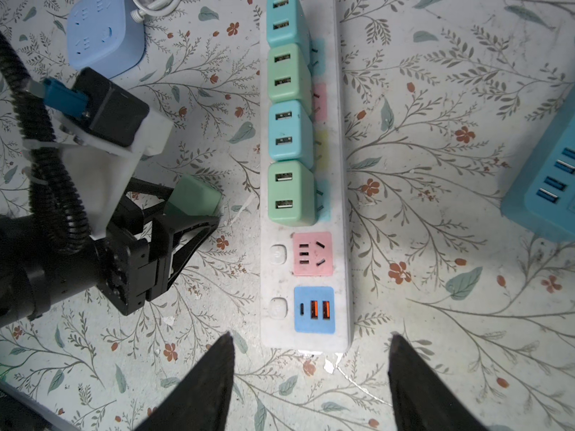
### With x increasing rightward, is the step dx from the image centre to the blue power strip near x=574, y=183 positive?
Yes.

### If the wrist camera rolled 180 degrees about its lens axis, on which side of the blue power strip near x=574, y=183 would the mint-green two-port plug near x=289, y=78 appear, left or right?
Right.

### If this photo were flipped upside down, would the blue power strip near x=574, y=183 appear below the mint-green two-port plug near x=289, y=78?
No.

